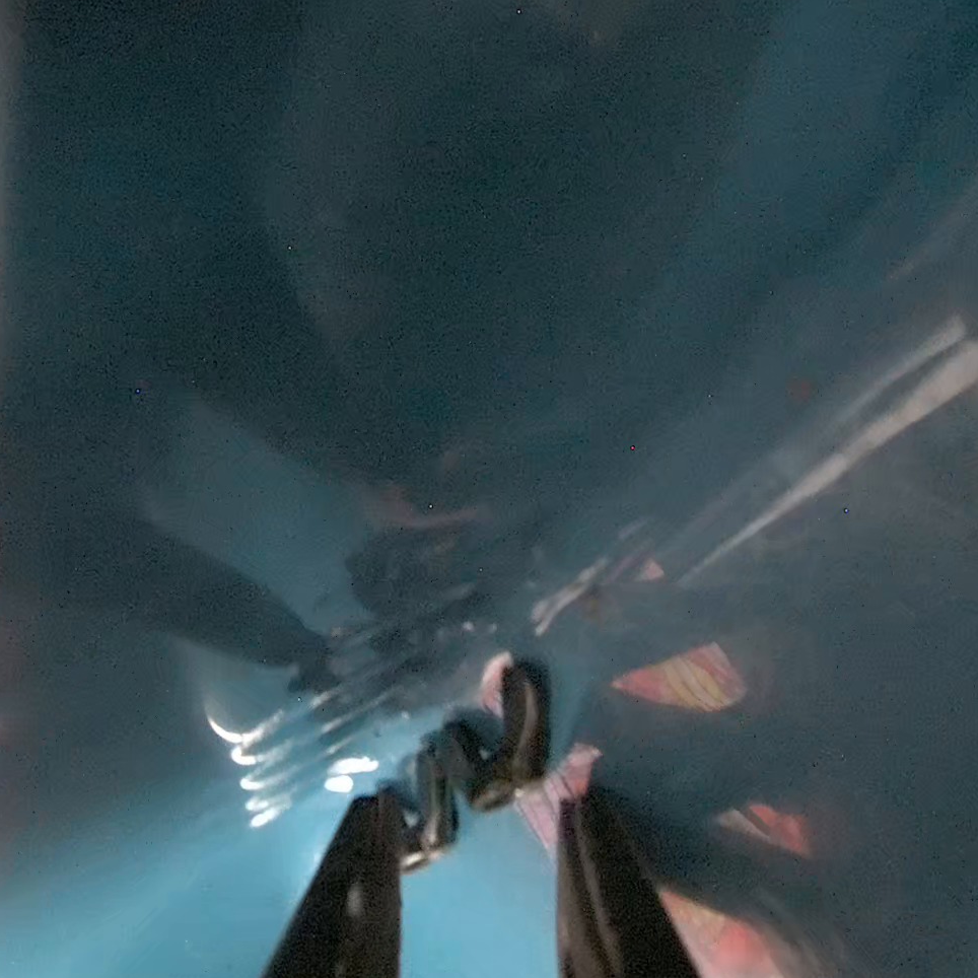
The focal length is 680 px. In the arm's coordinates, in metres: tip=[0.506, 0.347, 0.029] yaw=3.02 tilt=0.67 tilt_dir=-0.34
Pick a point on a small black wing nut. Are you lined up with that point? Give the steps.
Small black wing nut: at (470, 747)
Spot straight below the gripper: (532, 791)
Offset right in the image ≈ -0.012 m
Offset up in the image ≈ 0.001 m
Image right, in the arm's axes = (cos(yaw), sin(yaw)) = (cos(3.02), sin(3.02)) = (-0.993, 0.121)
Image up, in the arm's axes = (-sin(yaw), cos(yaw)) = (-0.121, -0.993)
Move = offset right × image right + offset up × image up = -0.012 × (-0.993, 0.121) + 0.001 × (-0.121, -0.993) = (0.012, -0.002) m
Goal = tip + move = (0.506, 0.347) + (0.012, -0.002) = (0.518, 0.345) m
Distance to move = √(0.012² + (-0.002)²) = 0.012 m
Lined up (within 0.02 m)? 0.012 < 0.02, so yes
